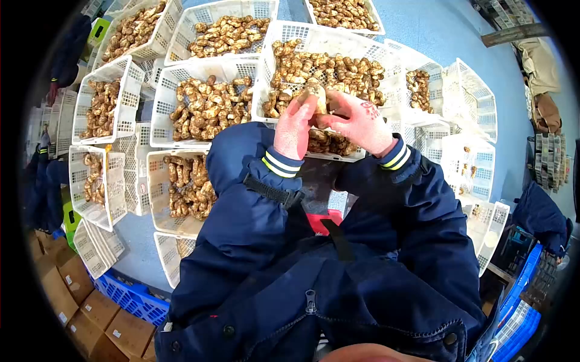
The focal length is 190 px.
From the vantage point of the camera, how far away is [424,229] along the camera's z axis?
11.52 inches

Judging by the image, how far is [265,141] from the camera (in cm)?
35.5

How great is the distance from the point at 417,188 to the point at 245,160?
31.3cm

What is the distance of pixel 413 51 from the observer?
0.65 meters

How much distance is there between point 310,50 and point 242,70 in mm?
284

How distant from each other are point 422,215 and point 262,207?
0.28 m

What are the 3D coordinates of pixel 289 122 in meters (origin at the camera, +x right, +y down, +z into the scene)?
(-0.024, -0.096, 0.294)

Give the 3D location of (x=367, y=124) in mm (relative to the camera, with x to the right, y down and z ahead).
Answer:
(102, -89, 275)

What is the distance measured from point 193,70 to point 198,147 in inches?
13.34

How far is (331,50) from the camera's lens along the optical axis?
1.820ft

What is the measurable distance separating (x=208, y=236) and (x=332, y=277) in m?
0.21

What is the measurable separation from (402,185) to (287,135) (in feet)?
0.70

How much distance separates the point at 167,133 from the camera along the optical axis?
670 millimetres

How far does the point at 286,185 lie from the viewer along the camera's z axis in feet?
0.97

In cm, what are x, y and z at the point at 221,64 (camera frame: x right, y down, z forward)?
(-31.9, -45.1, 56.5)

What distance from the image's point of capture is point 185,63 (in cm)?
52.9

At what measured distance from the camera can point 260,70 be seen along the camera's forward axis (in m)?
0.46

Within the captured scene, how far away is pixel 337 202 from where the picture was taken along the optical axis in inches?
34.24
